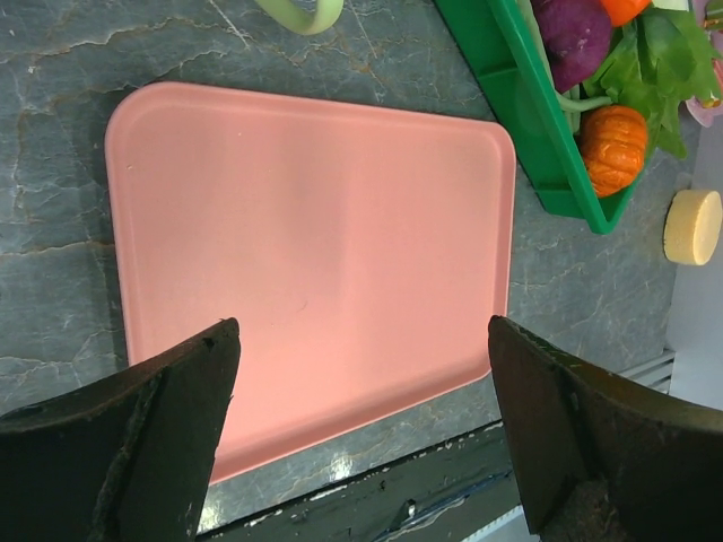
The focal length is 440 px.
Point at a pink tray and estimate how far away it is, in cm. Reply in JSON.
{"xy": [345, 228], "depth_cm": 29.7}
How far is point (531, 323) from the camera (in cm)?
46.0
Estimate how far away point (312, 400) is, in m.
0.304
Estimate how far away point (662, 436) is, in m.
0.060
